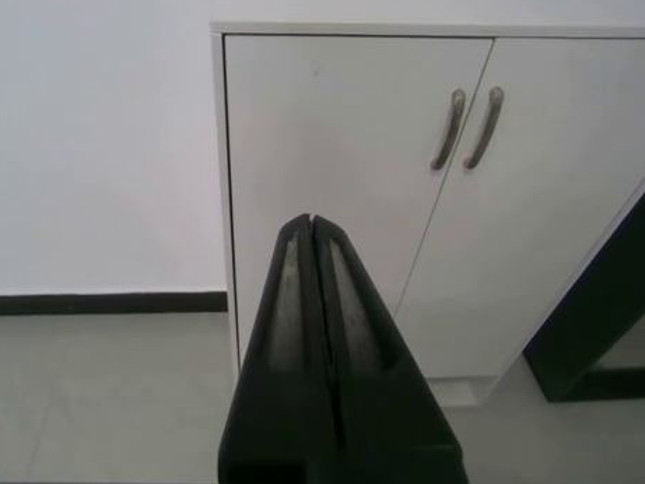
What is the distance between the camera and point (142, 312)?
37.3 in.
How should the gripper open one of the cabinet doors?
Grip the curved metal pull firmly and swing the door out slowly, keeping clear of its path.
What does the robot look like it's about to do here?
It seems to be approaching a closed cabinet, possibly to open a door.
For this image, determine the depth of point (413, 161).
18.2 in.
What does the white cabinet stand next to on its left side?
a plain white wall
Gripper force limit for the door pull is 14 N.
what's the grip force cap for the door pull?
14 N
